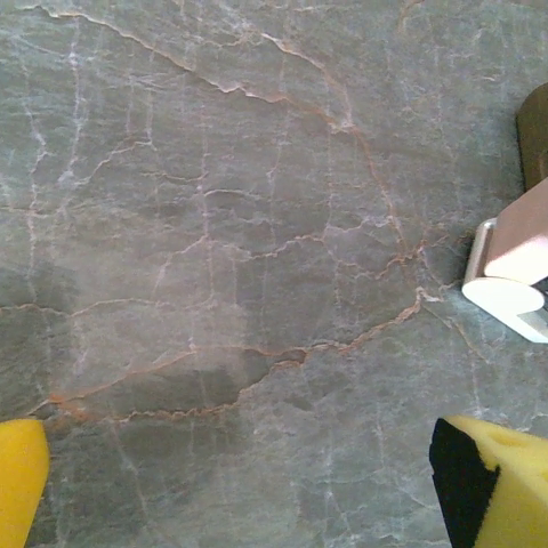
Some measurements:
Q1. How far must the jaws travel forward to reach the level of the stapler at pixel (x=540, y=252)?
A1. 2.1 inches

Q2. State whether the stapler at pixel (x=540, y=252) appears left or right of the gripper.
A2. Right

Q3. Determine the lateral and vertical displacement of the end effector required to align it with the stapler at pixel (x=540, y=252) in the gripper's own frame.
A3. 3.5 inches to the right, 0.8 inches up

